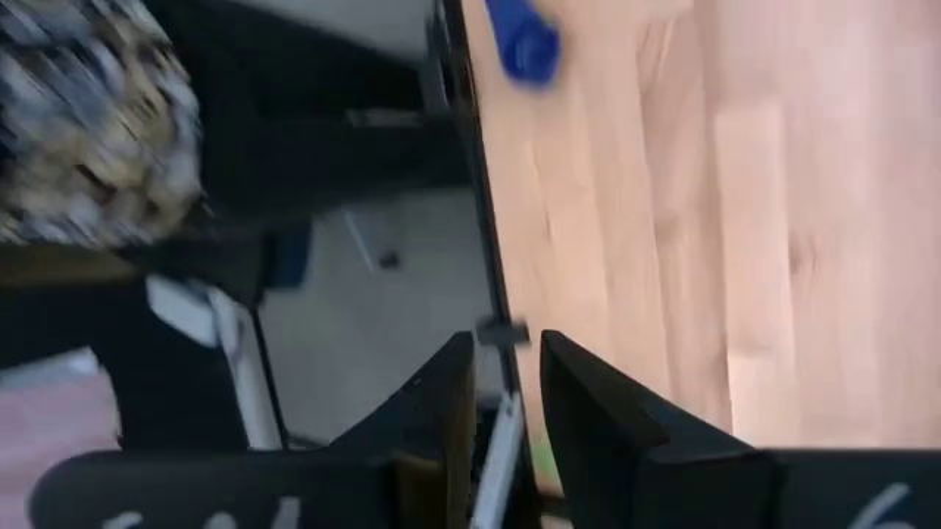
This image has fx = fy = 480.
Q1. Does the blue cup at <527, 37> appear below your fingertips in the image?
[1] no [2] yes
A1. [1] no

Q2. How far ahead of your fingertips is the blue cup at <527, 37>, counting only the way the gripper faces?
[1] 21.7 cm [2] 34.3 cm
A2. [2] 34.3 cm

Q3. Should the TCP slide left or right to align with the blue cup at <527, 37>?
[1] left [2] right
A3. [2] right

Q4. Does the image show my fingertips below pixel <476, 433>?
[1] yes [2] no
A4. [2] no

